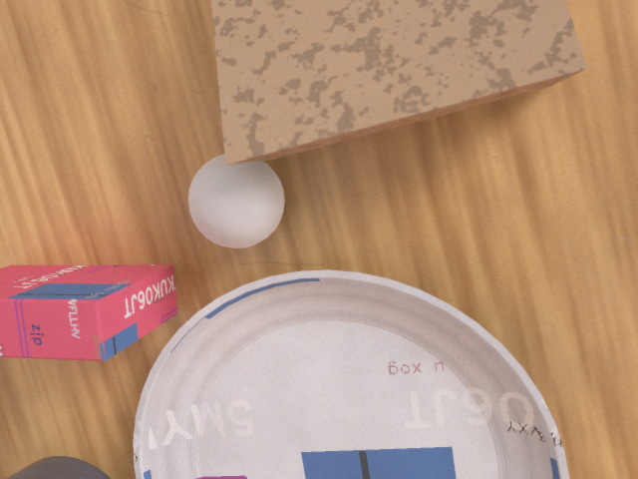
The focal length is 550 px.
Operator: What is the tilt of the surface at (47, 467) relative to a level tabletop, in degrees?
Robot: 82
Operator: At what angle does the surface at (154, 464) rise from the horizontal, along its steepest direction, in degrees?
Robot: 38
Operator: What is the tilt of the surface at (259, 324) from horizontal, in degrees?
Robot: 22
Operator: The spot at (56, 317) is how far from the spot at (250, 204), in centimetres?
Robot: 6.3
